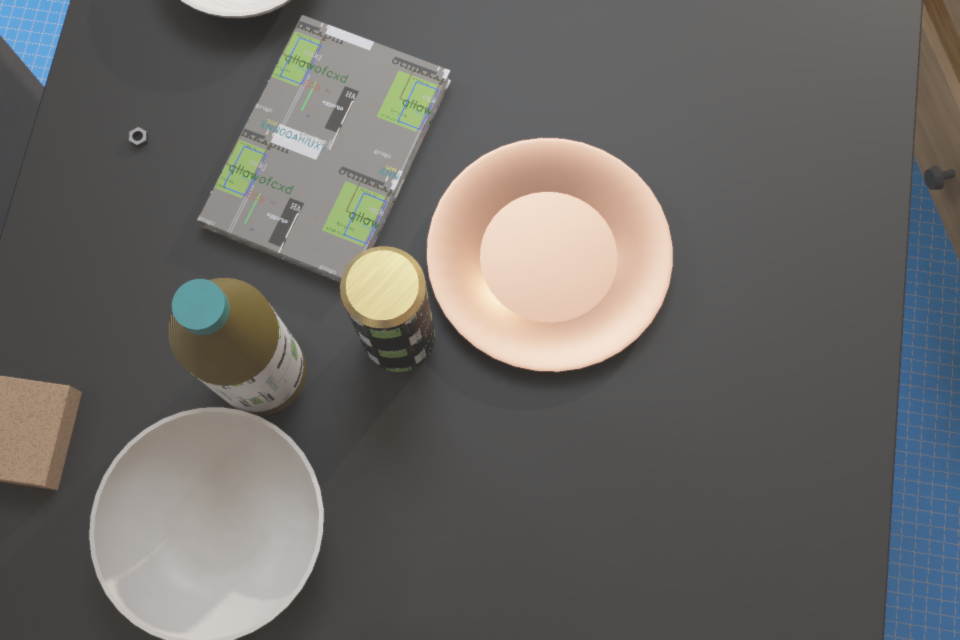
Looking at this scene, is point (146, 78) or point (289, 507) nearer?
point (289, 507)

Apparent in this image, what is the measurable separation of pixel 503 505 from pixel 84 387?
0.317 metres

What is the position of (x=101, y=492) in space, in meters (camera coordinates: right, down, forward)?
(-0.253, 0.115, 0.711)

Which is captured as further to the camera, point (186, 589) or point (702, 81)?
point (702, 81)

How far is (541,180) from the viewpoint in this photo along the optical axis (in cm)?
80.8

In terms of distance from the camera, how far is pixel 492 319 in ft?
2.549

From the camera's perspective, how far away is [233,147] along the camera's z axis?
32.46 inches

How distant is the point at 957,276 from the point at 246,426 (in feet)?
3.894

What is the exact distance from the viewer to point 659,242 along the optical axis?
2.585ft

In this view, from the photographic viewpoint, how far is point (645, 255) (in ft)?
2.585

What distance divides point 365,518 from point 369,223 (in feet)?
0.706

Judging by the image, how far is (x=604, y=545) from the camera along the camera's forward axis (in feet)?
2.443

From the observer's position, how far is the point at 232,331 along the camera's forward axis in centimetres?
62.8

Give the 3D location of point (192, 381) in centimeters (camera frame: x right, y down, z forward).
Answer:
(-21.0, 4.5, 77.6)

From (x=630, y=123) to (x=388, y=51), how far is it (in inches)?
7.73

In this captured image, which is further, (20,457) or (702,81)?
(702,81)

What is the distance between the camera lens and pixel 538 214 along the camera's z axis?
0.805m
